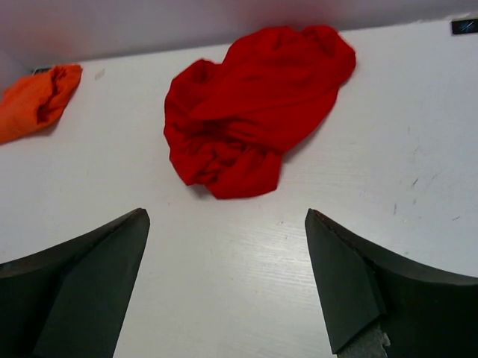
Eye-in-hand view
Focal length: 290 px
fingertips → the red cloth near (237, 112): 11 in
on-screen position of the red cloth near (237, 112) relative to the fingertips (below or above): above
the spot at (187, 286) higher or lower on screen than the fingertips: lower
